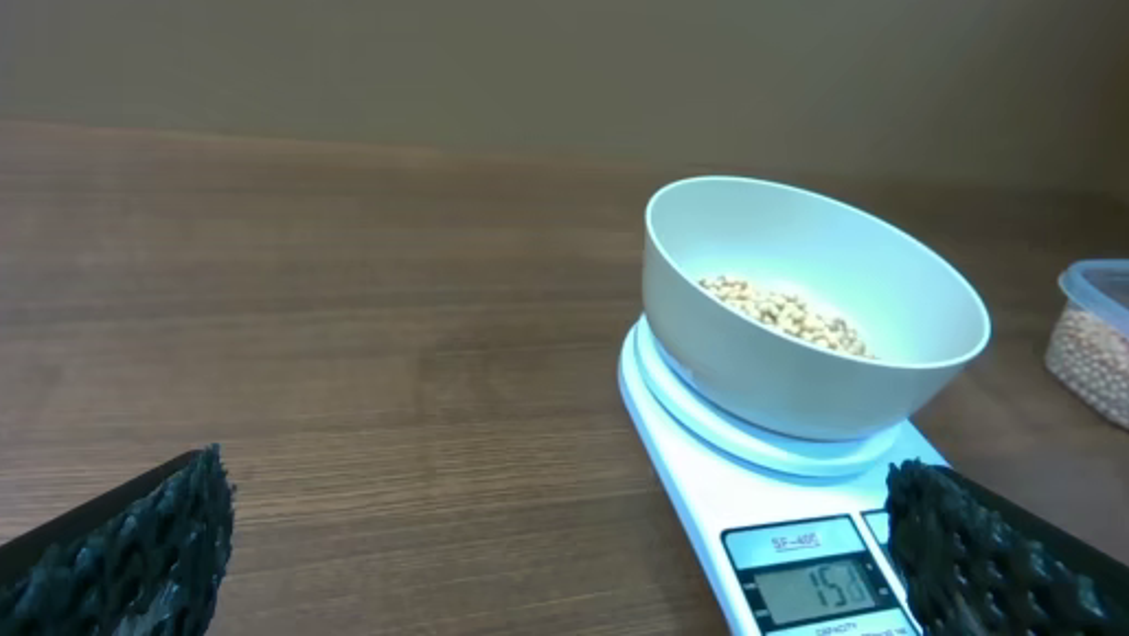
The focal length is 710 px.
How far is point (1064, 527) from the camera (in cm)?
36.7
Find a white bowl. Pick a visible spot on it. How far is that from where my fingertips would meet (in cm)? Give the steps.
Where the fingertips would meet: pixel (571, 495), depth: about 9.5 cm
White bowl: pixel (748, 229), depth: about 41.9 cm
Forward = object depth - fingertip depth = 41.9 - 9.5 = 32.4 cm
Right of the fingertips: about 10.1 cm
Down from the fingertips: about -4.2 cm
Straight-line distance = sqrt(forward^2 + right^2 + down^2) = sqrt(32.4^2 + 10.1^2 + (-4.2)^2) = 34.2 cm
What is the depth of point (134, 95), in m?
0.53
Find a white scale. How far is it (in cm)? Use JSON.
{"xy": [779, 496], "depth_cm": 31.2}
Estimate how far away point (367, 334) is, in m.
0.39
